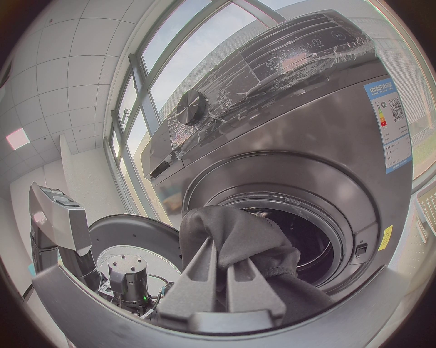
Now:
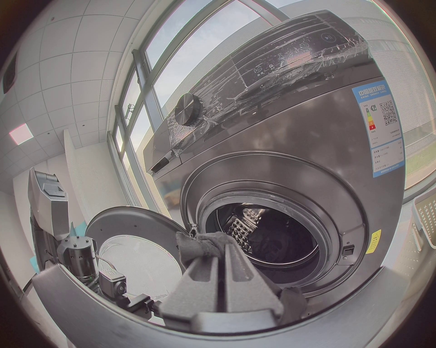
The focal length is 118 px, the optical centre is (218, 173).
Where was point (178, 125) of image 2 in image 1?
[180, 124]
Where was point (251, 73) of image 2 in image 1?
[263, 67]
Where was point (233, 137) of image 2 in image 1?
[243, 135]
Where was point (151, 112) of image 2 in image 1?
[148, 117]
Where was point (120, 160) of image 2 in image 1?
[117, 166]
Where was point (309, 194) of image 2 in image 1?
[324, 194]
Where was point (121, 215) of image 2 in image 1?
[118, 224]
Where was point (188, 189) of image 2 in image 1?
[191, 194]
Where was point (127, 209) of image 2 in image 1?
[125, 217]
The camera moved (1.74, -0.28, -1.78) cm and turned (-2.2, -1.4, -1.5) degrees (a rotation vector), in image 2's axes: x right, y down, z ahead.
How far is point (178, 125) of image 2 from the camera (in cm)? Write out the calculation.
Same point in image 1: (180, 124)
Lens distortion: too large to triangulate
Estimated depth ≈ 21.9 cm
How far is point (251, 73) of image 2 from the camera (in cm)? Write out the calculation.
Same point in image 1: (263, 67)
Lens distortion: too large to triangulate
Estimated depth ≈ 11.8 cm
